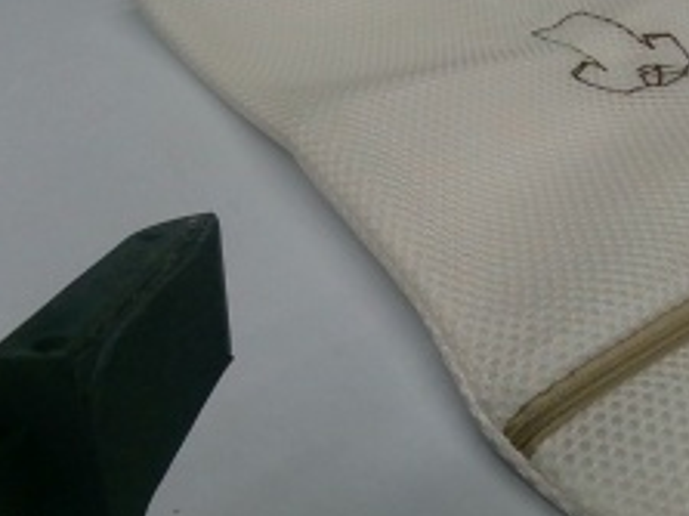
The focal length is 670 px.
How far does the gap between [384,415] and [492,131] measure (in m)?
0.117

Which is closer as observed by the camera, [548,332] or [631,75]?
[548,332]

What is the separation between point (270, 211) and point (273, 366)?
6.2 cm

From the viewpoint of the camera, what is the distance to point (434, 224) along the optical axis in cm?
21.1

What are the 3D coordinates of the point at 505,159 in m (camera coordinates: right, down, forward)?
(0.058, -0.035, 0.233)

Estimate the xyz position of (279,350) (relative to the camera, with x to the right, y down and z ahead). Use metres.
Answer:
(-0.018, 0.026, 0.196)

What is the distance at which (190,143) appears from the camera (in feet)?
0.862

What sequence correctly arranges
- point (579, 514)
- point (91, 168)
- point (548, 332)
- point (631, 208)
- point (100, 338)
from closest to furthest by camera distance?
point (100, 338) < point (579, 514) < point (548, 332) < point (631, 208) < point (91, 168)

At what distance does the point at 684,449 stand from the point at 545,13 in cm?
21.8

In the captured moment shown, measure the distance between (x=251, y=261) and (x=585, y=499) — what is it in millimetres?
121

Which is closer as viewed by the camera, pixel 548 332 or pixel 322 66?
pixel 548 332

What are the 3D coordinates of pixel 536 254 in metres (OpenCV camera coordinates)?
(0.058, -0.001, 0.199)

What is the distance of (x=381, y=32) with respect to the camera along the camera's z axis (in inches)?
11.88

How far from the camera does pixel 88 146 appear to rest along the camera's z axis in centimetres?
26.7

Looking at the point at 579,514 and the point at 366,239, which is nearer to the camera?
the point at 579,514

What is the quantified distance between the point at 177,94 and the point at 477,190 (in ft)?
0.454

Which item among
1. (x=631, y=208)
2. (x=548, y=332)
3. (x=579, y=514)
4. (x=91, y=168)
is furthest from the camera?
(x=91, y=168)

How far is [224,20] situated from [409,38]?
0.087 m

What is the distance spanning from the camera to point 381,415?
0.590 feet

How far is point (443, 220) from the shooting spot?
0.698 ft

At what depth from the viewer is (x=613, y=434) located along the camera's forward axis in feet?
0.528

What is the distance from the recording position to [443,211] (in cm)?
21.5

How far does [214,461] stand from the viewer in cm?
17.7
